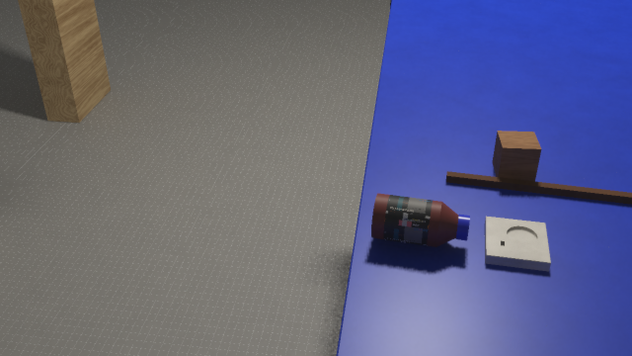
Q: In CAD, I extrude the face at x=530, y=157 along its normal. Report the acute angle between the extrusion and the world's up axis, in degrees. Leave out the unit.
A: 90
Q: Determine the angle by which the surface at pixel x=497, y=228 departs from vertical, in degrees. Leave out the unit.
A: 90
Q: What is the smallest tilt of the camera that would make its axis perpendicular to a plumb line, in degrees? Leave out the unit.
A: 32
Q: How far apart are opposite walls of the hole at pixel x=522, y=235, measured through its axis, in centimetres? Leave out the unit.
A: 4
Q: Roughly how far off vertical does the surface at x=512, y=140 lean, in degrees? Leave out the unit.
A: 90
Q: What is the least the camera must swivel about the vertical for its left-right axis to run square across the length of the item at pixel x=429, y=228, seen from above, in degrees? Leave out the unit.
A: 76
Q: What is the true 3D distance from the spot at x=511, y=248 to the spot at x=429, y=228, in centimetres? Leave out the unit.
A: 10
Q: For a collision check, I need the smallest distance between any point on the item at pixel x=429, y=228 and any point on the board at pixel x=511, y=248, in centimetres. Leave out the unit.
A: 2
